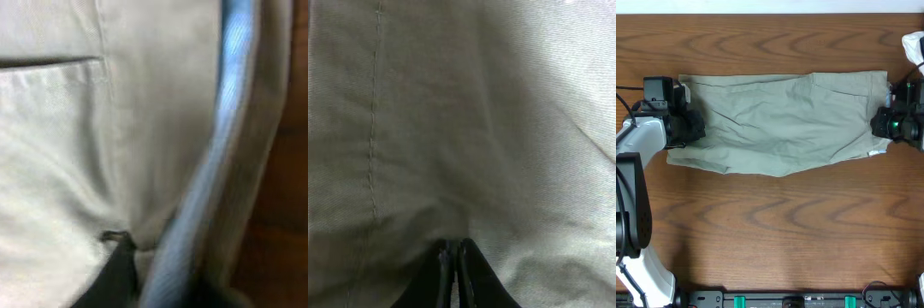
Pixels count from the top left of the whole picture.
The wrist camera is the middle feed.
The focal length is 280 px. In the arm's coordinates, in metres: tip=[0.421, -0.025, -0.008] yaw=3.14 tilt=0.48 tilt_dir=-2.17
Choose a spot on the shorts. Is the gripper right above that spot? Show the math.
Shorts: pixel (522, 129)
Where the gripper would land: (450, 250)
Error right in the image: about 0.028 m
Error up in the image: about 0.043 m
Image right, in the arm's axes = (cos(yaw), sin(yaw)) = (cos(3.14), sin(3.14)) = (-1.000, 0.002)
Image up, in the arm's axes = (-sin(yaw), cos(yaw)) = (-0.002, -1.000)
Move = error right * image right + error up * image up = 0.028 * (-1.000, 0.002) + 0.043 * (-0.002, -1.000) = (-0.028, -0.043) m
Goal = tip + move = (0.421, -0.025) + (-0.028, -0.043) = (0.393, -0.068) m
Distance to move = sqrt((-0.028)^2 + (-0.043)^2) = 0.051 m
Lined up (within 0.02 m)? 0.051 >= 0.02, so no
